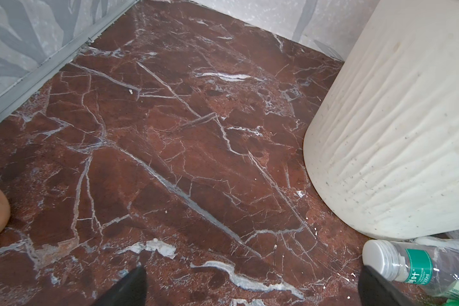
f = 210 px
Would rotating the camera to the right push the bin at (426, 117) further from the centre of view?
no
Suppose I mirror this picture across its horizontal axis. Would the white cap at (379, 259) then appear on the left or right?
right
